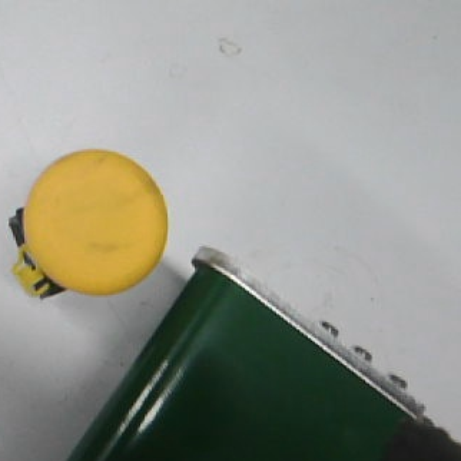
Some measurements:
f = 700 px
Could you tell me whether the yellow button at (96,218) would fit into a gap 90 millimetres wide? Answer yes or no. Yes.
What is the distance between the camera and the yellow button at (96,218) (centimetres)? 18.5
